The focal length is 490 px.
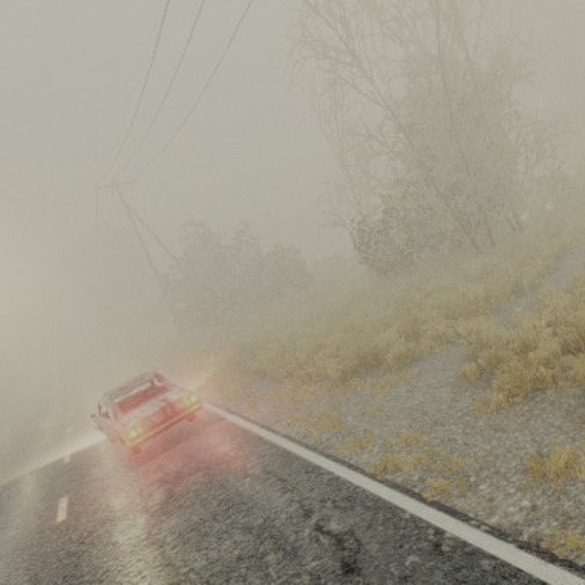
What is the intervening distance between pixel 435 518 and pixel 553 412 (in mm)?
2188

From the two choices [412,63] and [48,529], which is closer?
[48,529]

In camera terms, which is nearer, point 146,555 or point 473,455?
point 473,455

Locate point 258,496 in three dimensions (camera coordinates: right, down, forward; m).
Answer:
(-0.45, 2.75, 6.31)

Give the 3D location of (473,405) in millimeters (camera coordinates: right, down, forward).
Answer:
(2522, 1574, 6416)

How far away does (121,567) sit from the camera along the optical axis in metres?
6.00

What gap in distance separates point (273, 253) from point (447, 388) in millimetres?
25973

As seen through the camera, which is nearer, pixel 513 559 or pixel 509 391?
pixel 513 559

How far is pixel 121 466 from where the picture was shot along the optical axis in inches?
417

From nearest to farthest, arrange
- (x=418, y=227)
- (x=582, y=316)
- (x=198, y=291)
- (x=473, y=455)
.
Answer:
(x=473, y=455) < (x=582, y=316) < (x=418, y=227) < (x=198, y=291)

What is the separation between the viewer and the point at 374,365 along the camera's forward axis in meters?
10.5

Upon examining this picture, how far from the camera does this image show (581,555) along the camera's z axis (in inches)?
126

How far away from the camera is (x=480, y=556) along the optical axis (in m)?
3.56

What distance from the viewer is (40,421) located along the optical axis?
25671 mm

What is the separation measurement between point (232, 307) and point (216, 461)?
2590cm

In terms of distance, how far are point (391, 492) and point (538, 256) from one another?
9.76 meters

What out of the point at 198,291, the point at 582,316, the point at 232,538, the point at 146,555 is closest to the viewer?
the point at 232,538

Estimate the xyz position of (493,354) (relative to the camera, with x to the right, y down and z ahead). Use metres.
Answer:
(3.21, 1.00, 7.41)

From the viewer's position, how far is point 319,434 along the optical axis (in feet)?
26.1
